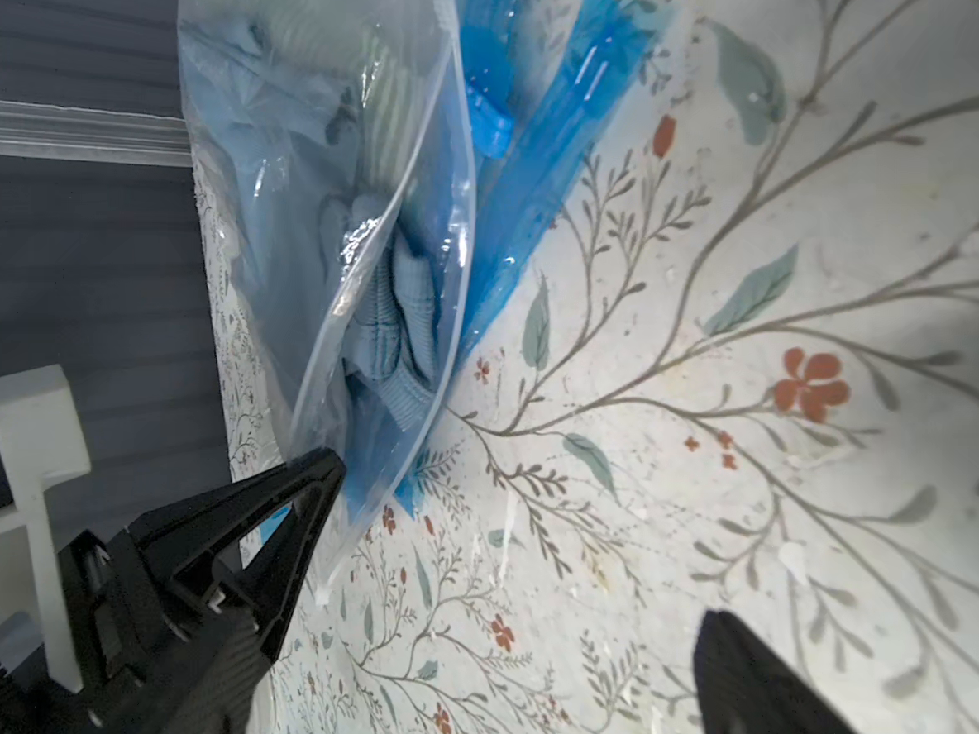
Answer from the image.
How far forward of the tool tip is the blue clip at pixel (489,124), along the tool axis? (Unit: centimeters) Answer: 13.3
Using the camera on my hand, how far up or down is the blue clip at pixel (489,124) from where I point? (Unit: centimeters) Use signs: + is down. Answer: -6.1
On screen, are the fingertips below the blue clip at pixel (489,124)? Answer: yes
